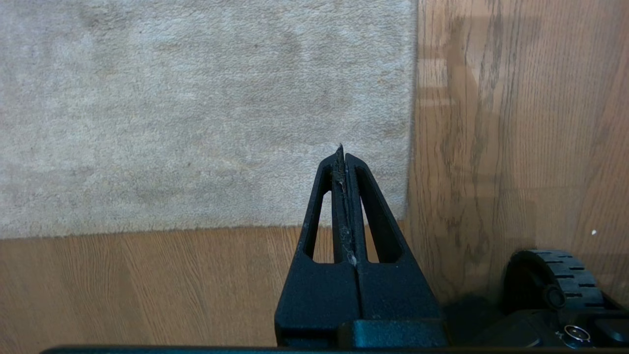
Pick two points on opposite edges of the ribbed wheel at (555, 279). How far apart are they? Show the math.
True size ~ 13.2 cm
Endpoints: (504, 282), (593, 277)
Apparent size = sqrt((593 - 504)**2 + (282 - 277)**2) = 89 px
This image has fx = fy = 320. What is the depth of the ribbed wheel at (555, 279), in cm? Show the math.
Distance from the camera = focal length * true size / apparent size = 320 * 13.2 / 89 = 47.5 cm
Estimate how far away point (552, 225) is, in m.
0.522
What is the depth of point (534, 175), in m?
0.498
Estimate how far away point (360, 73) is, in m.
0.450
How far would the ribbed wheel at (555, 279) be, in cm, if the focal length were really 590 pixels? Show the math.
Distance from the camera = focal length * true size / apparent size = 590 * 13.2 / 89 = 87.5 cm
